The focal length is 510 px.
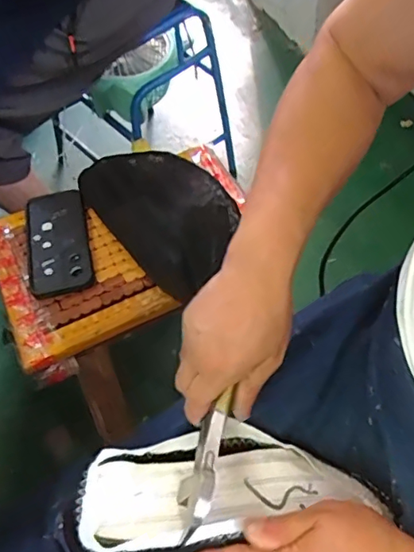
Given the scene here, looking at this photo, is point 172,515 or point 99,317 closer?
point 172,515

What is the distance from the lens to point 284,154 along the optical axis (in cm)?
42.4

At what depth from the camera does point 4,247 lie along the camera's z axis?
693mm

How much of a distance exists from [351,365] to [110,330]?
29.5 cm

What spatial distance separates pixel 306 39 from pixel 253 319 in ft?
5.12

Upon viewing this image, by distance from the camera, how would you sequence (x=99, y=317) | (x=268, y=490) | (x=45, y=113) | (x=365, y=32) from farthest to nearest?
1. (x=45, y=113)
2. (x=99, y=317)
3. (x=268, y=490)
4. (x=365, y=32)

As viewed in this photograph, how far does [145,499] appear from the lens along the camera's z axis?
1.295ft

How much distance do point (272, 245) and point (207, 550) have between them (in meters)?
0.23

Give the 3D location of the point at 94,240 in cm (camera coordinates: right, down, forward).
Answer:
(-14.9, -4.8, 68.6)

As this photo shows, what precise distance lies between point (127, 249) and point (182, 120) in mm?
925

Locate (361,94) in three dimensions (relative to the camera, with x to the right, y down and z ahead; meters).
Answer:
(0.126, -0.148, 0.415)

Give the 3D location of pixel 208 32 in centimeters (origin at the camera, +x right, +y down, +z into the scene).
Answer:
(0.4, -52.2, 109.7)

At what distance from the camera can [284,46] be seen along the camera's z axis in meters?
1.81

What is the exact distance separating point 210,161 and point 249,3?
4.643 ft

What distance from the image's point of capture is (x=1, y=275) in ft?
2.19

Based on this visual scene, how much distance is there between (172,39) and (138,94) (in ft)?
0.48

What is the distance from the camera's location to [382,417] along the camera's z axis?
40.3 cm

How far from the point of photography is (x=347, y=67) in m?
0.41

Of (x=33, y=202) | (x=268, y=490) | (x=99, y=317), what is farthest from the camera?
(x=33, y=202)

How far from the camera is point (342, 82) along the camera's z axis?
16.26 inches

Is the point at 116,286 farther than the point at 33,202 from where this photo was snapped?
No

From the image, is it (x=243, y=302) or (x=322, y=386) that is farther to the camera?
(x=322, y=386)

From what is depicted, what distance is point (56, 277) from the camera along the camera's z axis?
0.65 m
